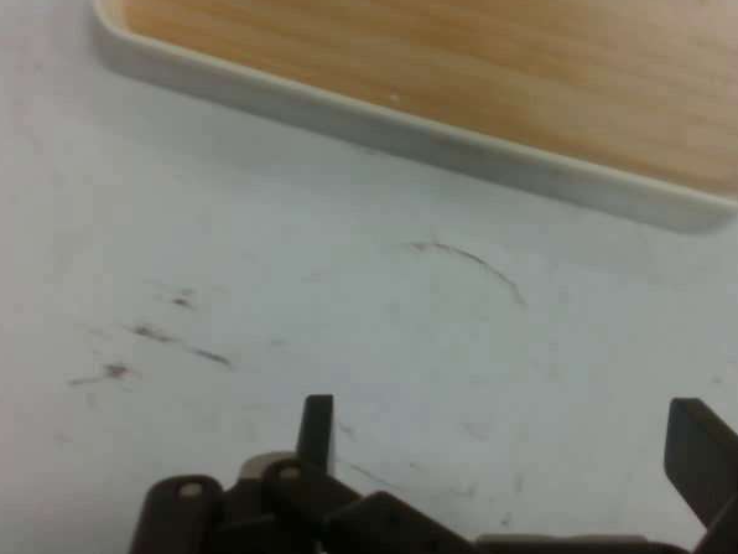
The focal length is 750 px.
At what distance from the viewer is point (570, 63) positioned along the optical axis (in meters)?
0.313

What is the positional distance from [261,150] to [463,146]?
86mm

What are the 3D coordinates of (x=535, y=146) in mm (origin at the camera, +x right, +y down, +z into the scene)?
(70, -55, 315)

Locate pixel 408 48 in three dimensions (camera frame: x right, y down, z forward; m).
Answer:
(0.016, -0.096, 0.318)

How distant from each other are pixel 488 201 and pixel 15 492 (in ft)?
0.782

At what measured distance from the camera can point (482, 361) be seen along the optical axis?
31.5cm

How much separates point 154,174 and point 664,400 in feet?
0.771

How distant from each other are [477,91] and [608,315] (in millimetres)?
109

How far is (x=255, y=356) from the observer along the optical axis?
31.9 centimetres

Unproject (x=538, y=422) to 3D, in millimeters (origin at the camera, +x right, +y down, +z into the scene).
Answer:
(71, 61, 313)

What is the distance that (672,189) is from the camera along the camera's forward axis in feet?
0.997

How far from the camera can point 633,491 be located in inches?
12.25

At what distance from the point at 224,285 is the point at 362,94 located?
10.0cm

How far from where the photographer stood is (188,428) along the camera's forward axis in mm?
319

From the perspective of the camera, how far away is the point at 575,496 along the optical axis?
0.312 m

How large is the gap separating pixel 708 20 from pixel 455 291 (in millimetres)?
151

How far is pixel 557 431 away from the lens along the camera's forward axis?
31.3cm

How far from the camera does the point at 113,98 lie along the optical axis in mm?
327
